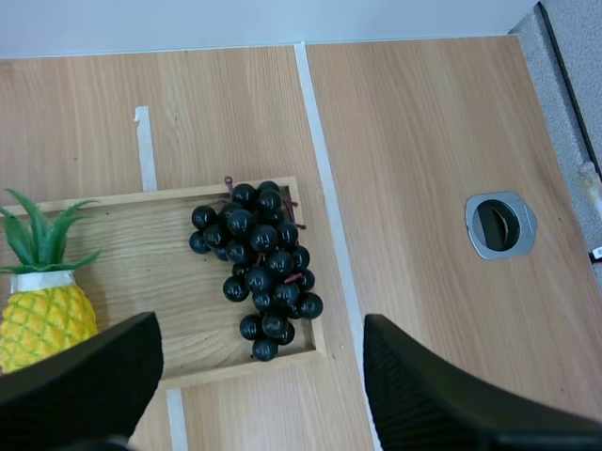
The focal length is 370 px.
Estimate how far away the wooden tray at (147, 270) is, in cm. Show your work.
Physical size ≈ 15.8 cm
Edge pixels: (174, 190), (211, 380)
Size in the image = sqrt((211 - 174)^2 + (380 - 190)^2) = 194 px
Distance from the camera = focal length * physical size / size in the image = 370 * 15.8 / 194 = 30.1 cm
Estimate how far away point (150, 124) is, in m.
0.34
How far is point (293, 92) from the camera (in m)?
0.37
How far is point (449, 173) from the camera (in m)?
0.38
